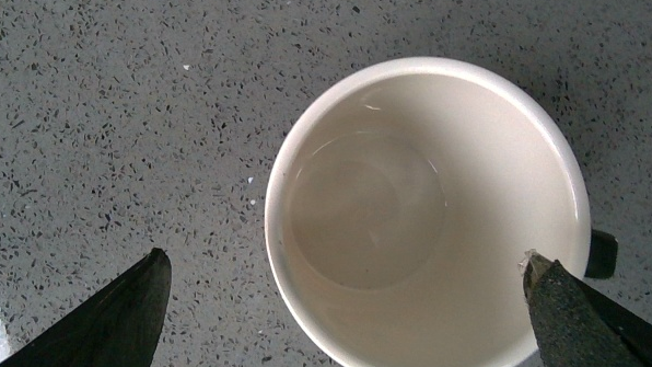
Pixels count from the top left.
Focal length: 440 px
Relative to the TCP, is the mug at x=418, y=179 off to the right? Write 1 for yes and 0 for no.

1

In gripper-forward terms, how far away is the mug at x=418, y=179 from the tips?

99 millimeters

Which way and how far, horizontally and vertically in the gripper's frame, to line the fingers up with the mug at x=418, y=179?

45 millimeters right, 35 millimeters down

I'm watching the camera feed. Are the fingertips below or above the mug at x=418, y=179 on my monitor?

below

